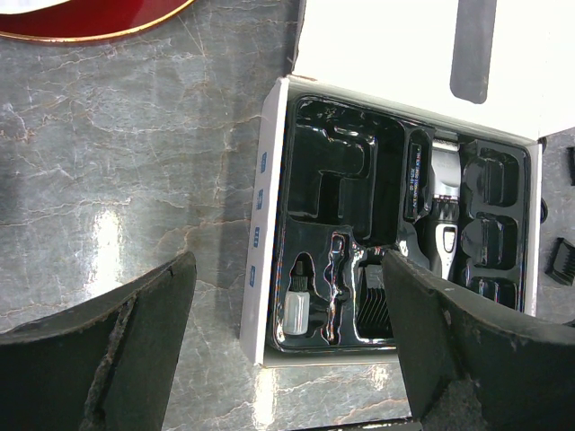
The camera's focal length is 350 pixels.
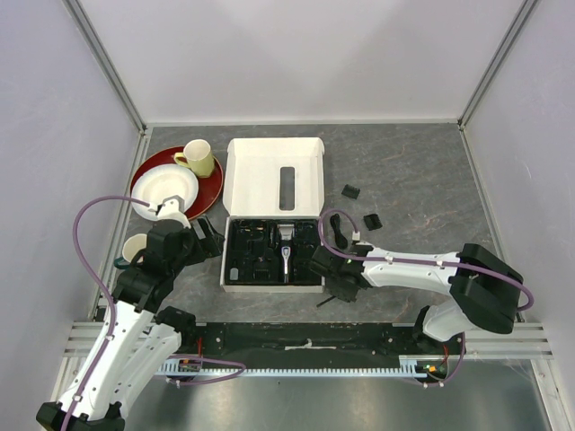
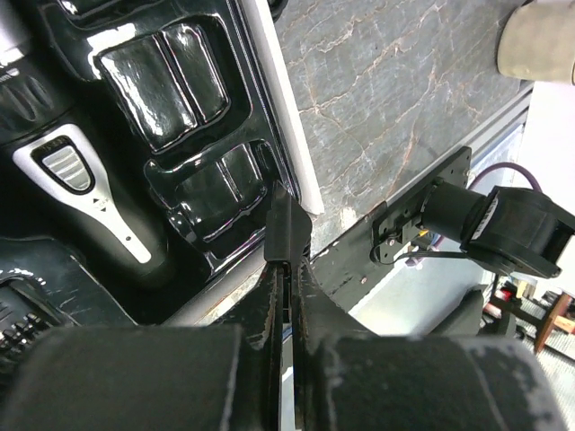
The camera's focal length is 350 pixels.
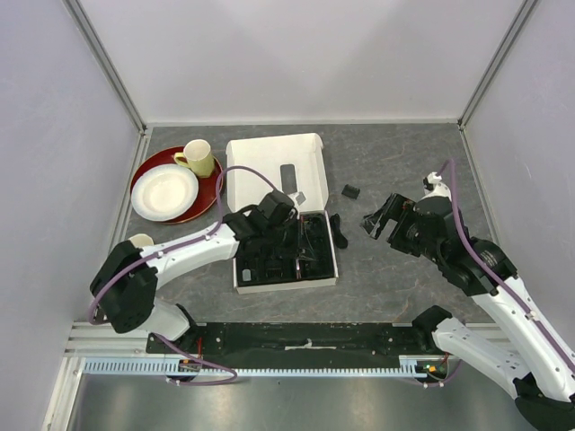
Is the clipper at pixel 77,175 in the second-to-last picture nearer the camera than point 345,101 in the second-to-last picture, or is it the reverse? the clipper at pixel 77,175 in the second-to-last picture
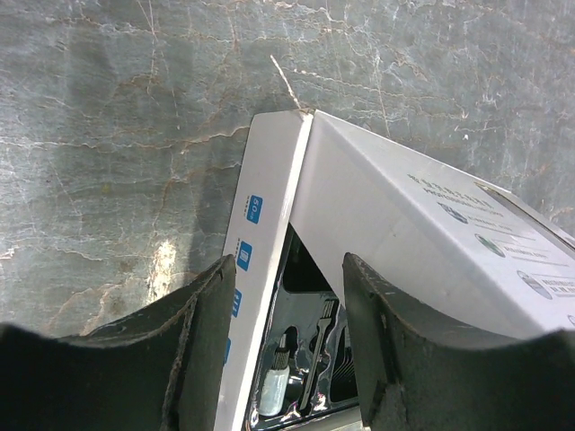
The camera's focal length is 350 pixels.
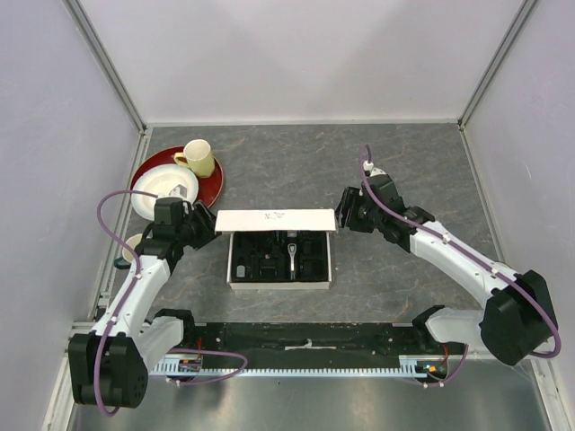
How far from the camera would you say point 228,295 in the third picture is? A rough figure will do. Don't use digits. twenty centimetres
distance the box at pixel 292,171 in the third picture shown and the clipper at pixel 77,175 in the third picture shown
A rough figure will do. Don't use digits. eleven centimetres
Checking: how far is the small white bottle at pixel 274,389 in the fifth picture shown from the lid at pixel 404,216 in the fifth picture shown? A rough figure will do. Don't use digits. fifteen centimetres
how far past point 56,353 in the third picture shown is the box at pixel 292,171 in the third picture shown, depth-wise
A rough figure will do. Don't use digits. seventeen centimetres
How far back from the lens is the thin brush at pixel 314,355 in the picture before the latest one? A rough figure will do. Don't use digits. twenty-four centimetres
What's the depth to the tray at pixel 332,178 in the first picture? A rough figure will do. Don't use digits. thirty-two centimetres
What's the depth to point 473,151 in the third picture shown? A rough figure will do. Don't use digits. fifty centimetres
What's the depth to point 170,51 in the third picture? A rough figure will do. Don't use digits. fourteen centimetres
